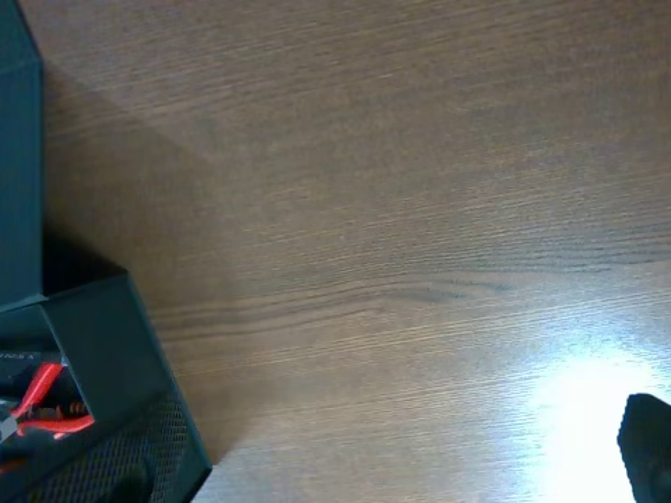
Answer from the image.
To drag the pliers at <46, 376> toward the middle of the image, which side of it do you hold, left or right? right
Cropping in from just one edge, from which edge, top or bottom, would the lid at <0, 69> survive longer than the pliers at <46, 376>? bottom
